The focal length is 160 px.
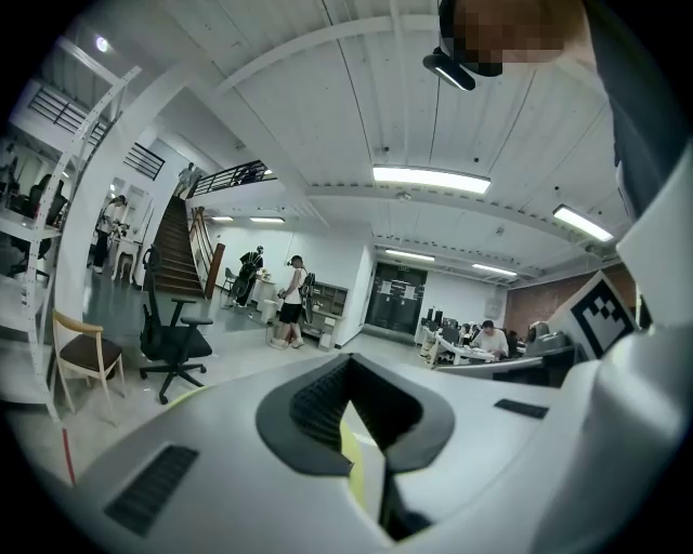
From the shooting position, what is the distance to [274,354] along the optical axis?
2.115m

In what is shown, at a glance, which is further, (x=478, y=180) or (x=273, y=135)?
(x=273, y=135)

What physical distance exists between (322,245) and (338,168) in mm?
1840

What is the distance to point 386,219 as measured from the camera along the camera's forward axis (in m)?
3.032

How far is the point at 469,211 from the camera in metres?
1.777

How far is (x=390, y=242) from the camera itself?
154.70 inches

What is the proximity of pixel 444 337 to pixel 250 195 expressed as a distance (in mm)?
4619

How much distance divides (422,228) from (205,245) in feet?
16.557

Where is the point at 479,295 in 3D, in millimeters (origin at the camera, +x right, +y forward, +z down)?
(3916, 4042, 583)

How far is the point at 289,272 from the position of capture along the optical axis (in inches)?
142.78

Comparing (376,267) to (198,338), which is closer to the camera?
(198,338)

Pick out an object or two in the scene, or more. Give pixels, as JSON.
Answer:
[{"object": "office chair", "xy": [174, 335]}]

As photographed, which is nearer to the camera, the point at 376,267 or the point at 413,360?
the point at 413,360

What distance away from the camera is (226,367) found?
4.620 feet

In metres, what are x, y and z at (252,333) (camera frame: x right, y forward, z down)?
(-1.379, 2.135, 0.848)

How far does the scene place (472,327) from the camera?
2.908m

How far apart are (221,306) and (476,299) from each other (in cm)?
637.6

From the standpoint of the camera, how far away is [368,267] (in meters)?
4.085
